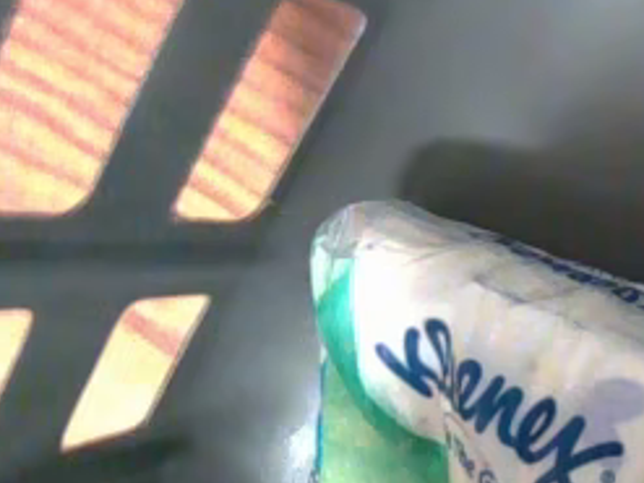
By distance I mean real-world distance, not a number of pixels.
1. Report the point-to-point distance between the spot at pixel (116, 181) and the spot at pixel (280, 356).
~0.034m
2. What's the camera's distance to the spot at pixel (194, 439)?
~0.114m
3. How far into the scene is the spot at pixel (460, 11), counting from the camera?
~0.101m
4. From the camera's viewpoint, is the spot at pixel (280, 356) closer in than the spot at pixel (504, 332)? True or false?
false
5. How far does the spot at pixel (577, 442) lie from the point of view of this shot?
~0.068m
